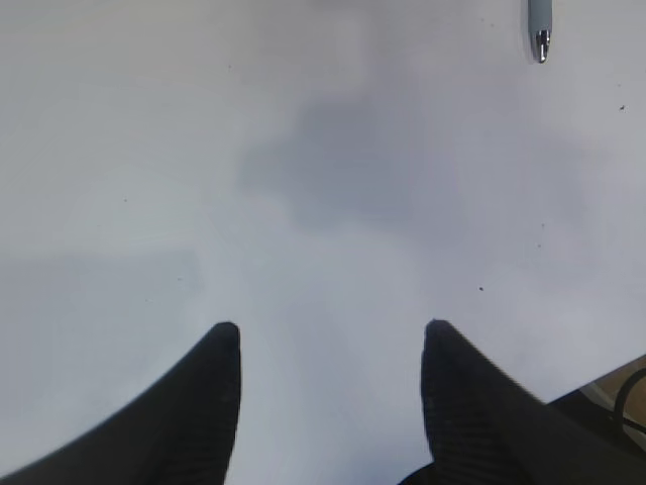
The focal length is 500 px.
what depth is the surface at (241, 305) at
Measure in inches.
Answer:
9.2
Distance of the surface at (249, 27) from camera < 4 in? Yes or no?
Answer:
No.
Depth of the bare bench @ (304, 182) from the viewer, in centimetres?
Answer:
24.3
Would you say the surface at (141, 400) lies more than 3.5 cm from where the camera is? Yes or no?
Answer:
Yes.
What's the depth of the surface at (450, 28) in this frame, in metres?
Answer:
0.259
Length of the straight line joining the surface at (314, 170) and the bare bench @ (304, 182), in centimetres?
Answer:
0.8
